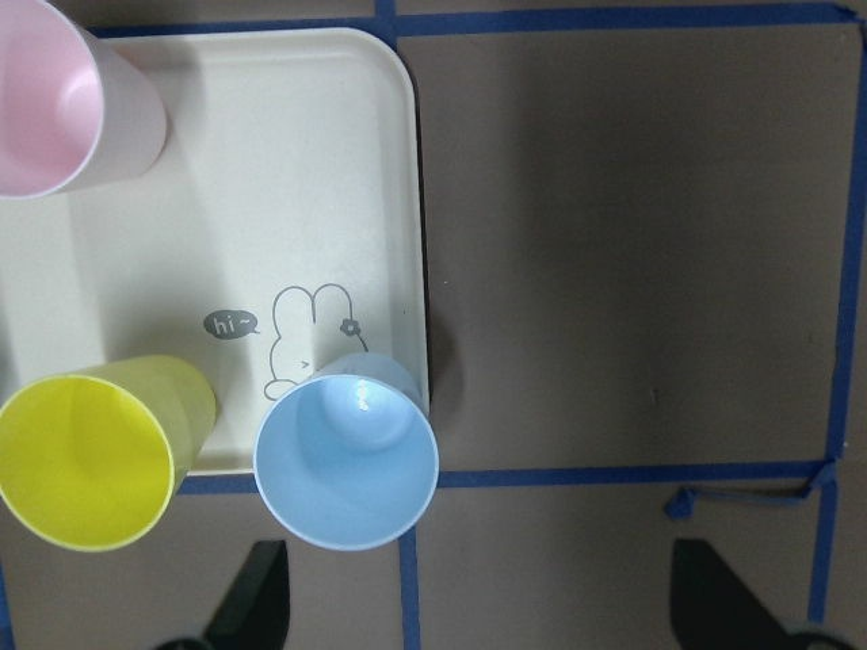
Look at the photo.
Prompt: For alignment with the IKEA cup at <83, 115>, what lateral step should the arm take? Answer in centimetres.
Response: My estimate is 19 cm left.

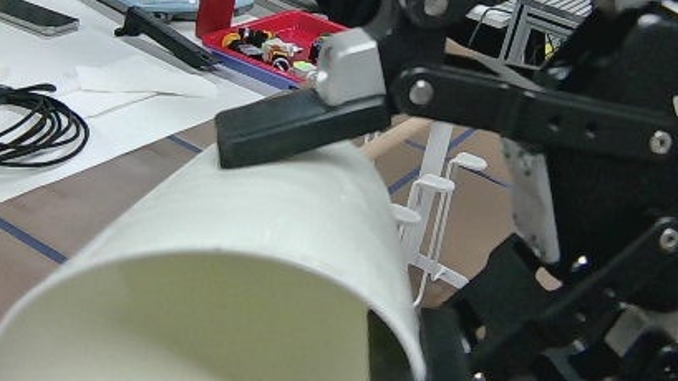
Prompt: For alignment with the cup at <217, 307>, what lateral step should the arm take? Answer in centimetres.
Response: My estimate is 5 cm left.

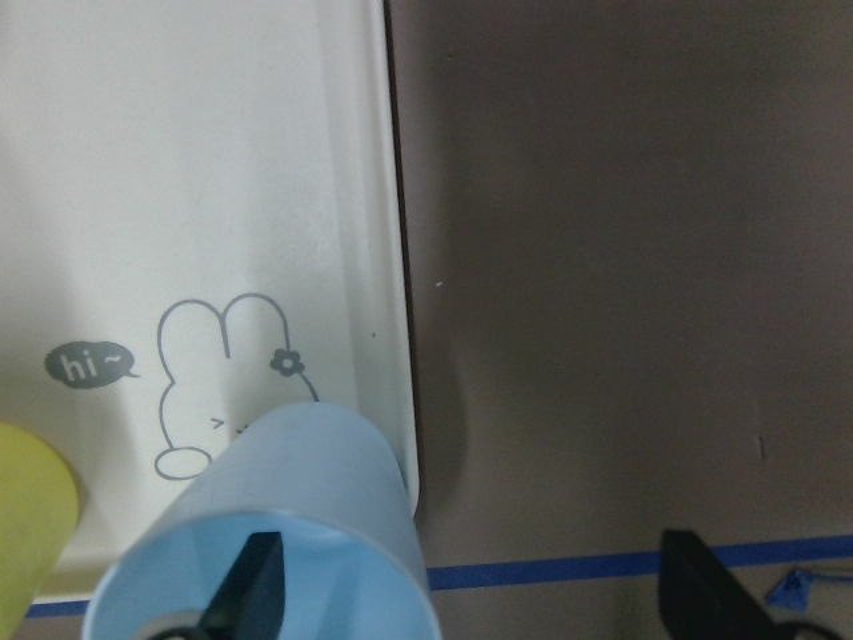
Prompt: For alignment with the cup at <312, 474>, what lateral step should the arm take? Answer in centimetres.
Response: My estimate is 4 cm left.

